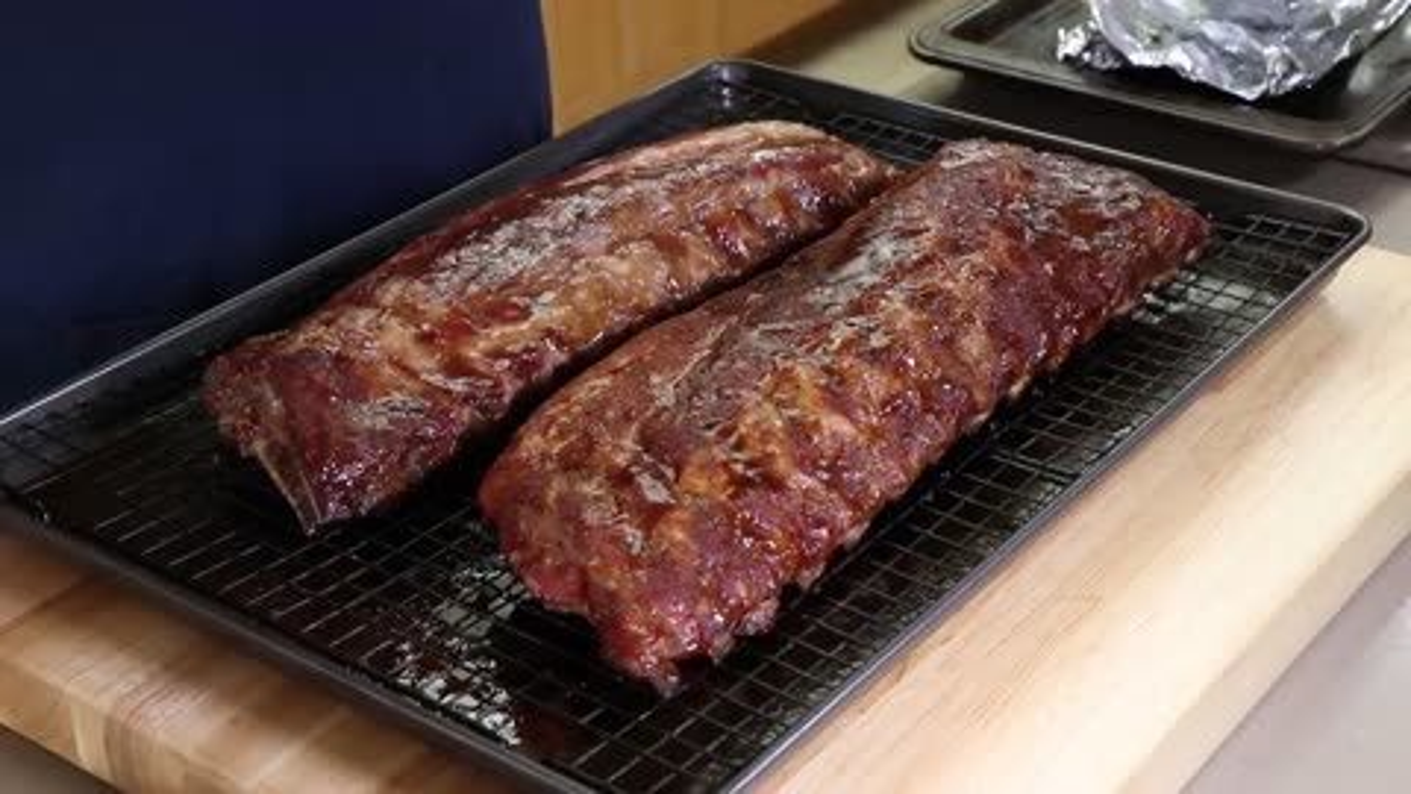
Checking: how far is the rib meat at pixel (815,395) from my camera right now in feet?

4.4

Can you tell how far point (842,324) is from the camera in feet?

4.5

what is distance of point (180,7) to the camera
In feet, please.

5.0

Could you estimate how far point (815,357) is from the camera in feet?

4.4

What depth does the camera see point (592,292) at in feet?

4.7

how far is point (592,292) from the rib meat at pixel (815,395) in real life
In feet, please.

0.5

